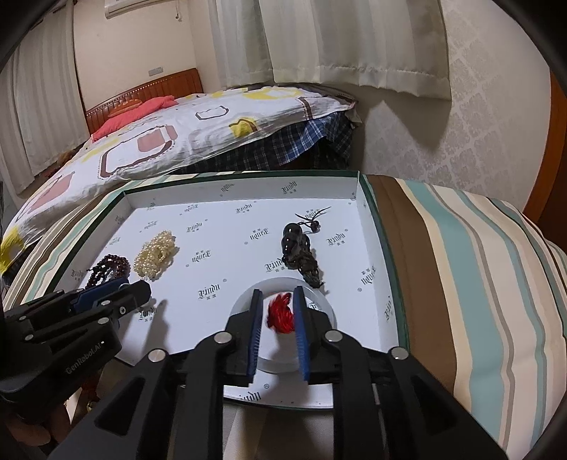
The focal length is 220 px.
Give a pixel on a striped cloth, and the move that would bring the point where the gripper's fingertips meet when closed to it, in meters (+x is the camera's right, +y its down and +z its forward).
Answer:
(460,254), offset (0.176, -0.025, 0.025)

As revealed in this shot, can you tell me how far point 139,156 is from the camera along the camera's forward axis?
48.3cm

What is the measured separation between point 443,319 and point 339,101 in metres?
0.800

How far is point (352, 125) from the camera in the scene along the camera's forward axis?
738 mm

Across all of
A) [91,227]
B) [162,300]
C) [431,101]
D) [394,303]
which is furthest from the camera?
[431,101]

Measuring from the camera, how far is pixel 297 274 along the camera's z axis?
16.8cm

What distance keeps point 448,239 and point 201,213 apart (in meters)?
0.272

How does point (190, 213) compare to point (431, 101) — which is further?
point (431, 101)

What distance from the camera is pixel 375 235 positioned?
15.9 centimetres

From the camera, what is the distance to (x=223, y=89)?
1273 millimetres

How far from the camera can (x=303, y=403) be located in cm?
9.9

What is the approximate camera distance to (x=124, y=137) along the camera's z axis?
24.71 inches

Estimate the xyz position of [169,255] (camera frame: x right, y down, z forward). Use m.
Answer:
(-0.108, 0.012, 0.199)

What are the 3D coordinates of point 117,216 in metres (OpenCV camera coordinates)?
(-0.232, -0.039, 0.253)

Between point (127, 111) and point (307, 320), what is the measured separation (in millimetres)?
2279

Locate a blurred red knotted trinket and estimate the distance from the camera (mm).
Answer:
[279,313], 136 mm

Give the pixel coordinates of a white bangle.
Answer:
(319, 300)

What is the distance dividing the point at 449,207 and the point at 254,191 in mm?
264

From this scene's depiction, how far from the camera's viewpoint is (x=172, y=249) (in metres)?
0.203

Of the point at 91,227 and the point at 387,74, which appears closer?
the point at 91,227
